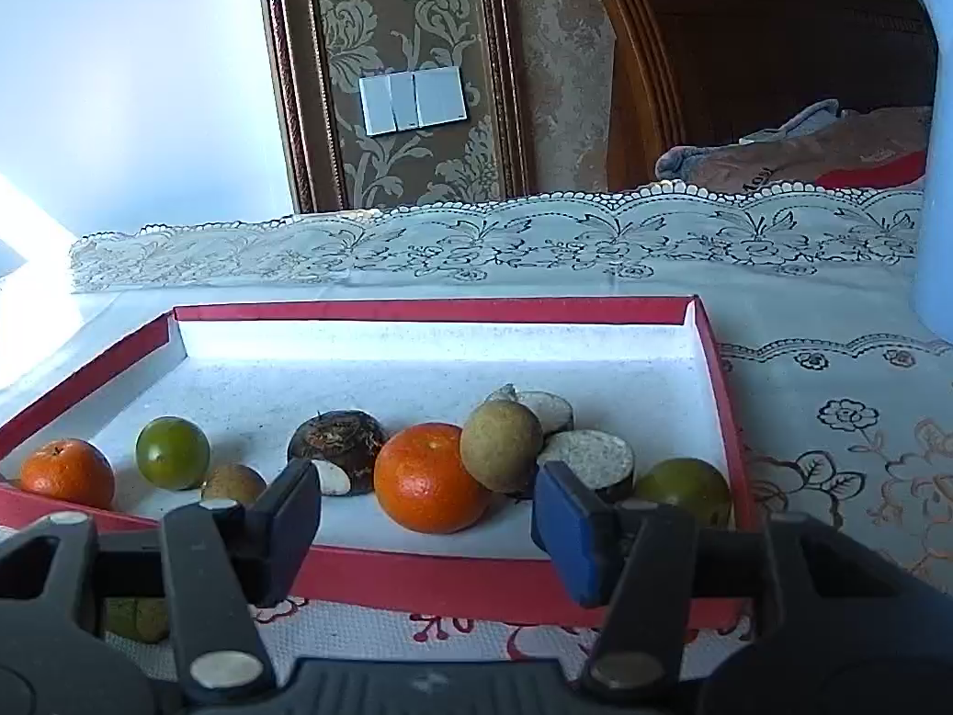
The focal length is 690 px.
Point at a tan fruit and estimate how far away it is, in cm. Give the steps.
Position in the image: (501, 444)
Edge pixels: (488, 487), (512, 400)
Size in the image = √((512 - 488)² + (487 - 400)²) = 90 px
Real size ≈ 3.0 cm
Depth = focal length · real size / size in the image = 690 · 3.0 / 90 = 23.0 cm
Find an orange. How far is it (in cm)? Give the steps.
Position in the image: (425, 489)
Edge pixels: (402, 430), (451, 532)
Size in the image = √((451 - 402)² + (532 - 430)²) = 113 px
Real size ≈ 4.1 cm
Depth = focal length · real size / size in the image = 690 · 4.1 / 113 = 25.0 cm
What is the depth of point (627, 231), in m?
0.569
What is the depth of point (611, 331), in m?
0.345
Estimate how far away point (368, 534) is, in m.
0.247
